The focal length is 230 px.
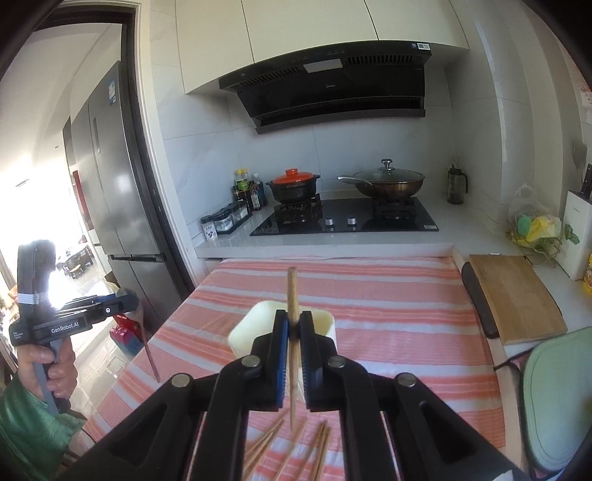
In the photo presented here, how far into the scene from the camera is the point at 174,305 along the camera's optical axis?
3.799 feet

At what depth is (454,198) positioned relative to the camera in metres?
0.91

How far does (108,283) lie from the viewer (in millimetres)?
1521

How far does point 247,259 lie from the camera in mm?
873

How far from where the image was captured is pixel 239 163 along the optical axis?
129.3 centimetres

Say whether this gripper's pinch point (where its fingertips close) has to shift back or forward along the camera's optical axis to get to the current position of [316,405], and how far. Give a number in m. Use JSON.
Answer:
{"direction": "back", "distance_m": 0.067}

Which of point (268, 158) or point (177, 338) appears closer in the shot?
point (177, 338)

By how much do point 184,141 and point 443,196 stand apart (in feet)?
4.36

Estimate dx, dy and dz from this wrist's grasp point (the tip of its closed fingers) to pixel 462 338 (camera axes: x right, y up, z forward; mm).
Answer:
(369, -143, 237)

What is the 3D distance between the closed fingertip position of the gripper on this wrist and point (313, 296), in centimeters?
49.4

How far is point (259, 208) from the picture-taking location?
4.191 ft

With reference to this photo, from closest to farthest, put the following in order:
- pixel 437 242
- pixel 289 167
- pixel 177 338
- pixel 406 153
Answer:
pixel 177 338 → pixel 437 242 → pixel 406 153 → pixel 289 167

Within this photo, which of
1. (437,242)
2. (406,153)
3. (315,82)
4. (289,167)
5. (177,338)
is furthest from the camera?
(289,167)

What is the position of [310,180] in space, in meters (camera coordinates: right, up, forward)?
(0.082, 0.329, 0.955)

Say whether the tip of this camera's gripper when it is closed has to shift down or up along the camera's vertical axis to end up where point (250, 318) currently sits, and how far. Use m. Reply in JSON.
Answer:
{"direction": "down", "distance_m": 0.081}

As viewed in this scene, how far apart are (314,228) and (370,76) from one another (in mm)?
737

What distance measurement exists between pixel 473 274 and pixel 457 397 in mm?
327

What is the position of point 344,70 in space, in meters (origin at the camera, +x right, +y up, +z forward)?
(0.226, 0.799, 0.717)

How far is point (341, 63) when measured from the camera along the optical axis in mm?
665

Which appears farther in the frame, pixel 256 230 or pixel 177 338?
pixel 256 230

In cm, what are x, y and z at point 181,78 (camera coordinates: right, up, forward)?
(-52.9, 84.5, 74.2)

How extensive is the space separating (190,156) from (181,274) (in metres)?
0.55

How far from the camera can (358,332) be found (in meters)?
0.47

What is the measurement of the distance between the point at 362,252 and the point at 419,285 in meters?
0.23

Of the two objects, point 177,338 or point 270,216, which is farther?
point 270,216

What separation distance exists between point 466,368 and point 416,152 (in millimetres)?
1053

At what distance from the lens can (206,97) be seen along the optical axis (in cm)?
93.6
